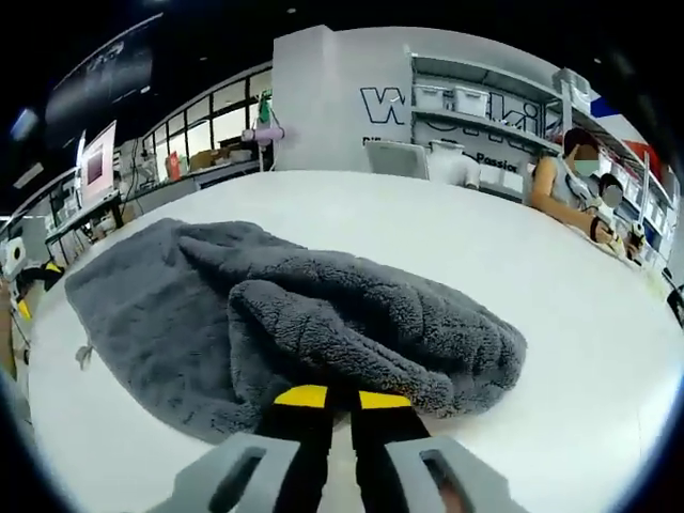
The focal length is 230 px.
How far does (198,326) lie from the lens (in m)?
0.15

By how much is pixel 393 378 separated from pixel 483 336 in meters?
0.06

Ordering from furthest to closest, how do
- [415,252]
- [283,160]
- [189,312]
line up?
[283,160]
[415,252]
[189,312]

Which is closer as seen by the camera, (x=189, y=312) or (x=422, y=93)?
(x=189, y=312)

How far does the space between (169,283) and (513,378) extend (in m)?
0.31

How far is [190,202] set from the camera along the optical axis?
23.40 inches

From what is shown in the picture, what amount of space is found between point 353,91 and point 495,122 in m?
1.57

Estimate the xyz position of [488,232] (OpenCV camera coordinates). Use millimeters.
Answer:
(270, -79, 348)

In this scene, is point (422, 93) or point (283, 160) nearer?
point (422, 93)

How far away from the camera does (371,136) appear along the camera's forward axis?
218.1cm

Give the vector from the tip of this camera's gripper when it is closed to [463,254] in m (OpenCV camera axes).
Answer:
(0.149, -0.083, 0.142)

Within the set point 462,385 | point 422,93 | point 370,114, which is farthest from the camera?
point 370,114

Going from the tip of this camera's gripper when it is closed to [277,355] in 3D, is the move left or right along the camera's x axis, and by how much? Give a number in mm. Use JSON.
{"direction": "left", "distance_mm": 45}

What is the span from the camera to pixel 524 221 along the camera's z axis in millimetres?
443

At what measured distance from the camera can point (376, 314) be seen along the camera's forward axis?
0.11 metres

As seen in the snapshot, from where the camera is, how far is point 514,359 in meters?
0.10

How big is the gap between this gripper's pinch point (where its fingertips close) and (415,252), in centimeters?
18.4

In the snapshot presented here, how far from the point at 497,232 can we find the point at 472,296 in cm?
25.0

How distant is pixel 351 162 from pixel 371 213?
233.2 centimetres

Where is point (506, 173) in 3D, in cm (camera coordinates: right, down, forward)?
(142.2, -88.7, 143.1)

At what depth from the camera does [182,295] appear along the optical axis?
18.0 centimetres

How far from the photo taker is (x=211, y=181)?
1.85 m

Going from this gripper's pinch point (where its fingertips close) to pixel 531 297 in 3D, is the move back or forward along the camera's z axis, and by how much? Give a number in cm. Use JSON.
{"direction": "forward", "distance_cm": 6.3}

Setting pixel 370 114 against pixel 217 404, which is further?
pixel 370 114

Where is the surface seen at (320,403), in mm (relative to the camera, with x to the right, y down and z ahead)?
(-9, 51, 78)

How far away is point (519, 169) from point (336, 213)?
220.2 centimetres

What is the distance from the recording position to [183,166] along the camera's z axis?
5.934 feet
